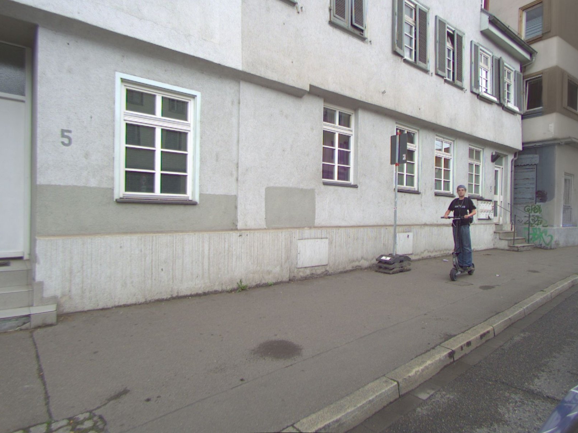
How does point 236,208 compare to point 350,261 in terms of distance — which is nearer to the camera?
point 236,208

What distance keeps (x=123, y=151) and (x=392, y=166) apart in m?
6.11

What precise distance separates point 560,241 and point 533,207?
1.49m

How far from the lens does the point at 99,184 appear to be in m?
4.77

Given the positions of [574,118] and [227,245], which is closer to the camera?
[227,245]

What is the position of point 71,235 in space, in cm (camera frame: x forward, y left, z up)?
(449, 270, -23)

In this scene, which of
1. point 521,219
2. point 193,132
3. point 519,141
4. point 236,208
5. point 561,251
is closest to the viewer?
point 193,132

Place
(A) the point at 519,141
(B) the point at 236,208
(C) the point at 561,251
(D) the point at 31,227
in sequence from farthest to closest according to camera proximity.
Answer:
(A) the point at 519,141 > (C) the point at 561,251 > (B) the point at 236,208 > (D) the point at 31,227

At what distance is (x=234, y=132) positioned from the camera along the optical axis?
6027 millimetres

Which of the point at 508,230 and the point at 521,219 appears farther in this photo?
the point at 521,219

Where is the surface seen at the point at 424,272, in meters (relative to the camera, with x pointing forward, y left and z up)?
(7.58, -2.86, -1.15)

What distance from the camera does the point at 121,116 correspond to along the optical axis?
5003 millimetres

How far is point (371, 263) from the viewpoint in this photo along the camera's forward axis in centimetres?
814

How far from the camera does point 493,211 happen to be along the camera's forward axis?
1229 cm

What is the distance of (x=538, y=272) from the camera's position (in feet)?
25.8

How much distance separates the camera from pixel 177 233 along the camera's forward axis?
5.27 m

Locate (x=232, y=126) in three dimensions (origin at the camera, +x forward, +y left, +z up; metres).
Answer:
(6.00, 0.94, 1.45)

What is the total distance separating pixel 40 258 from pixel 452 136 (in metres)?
10.5

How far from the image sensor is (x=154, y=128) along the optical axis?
5261 mm

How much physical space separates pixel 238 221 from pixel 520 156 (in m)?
13.1

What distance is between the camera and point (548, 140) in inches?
518

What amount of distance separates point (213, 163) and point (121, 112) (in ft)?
4.86

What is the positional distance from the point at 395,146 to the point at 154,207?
17.3 feet
